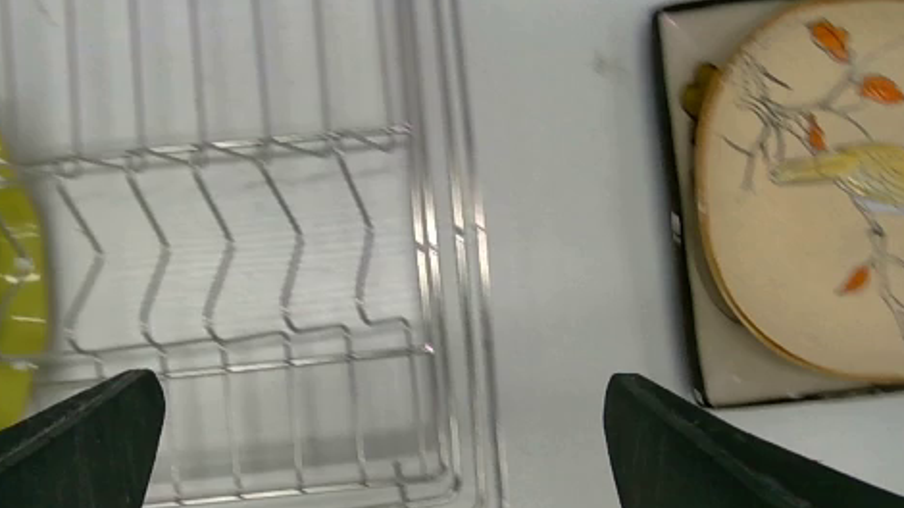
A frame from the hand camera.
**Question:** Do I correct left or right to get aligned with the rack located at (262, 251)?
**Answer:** left

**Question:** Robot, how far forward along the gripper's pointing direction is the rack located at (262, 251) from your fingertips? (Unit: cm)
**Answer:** 18.4 cm

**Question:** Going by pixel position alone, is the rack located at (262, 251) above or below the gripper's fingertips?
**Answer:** above

